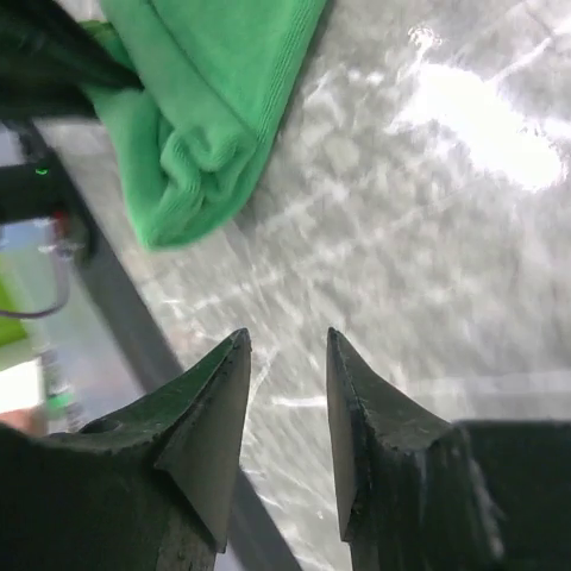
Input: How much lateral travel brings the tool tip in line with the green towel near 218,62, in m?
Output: left by 0.039 metres
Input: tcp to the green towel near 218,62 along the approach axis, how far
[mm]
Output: 154 millimetres
